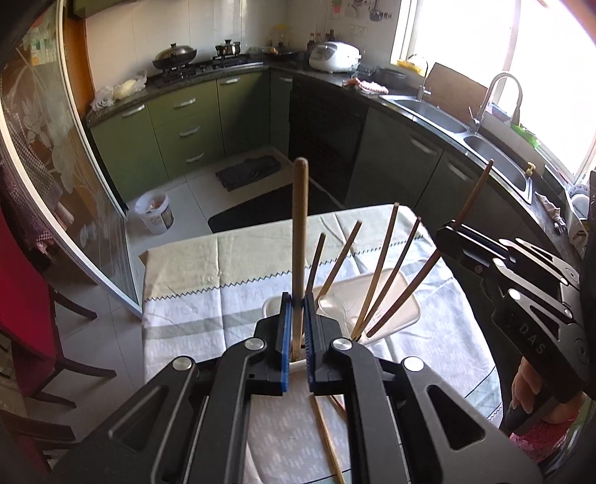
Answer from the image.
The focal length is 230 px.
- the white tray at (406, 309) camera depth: 20.2 cm
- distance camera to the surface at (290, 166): 175.1 cm
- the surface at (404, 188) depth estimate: 94.0 cm
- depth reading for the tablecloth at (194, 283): 36.6 cm
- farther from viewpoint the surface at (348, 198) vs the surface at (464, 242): The surface at (348, 198)
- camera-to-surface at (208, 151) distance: 152.5 cm
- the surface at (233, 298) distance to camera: 35.7 cm
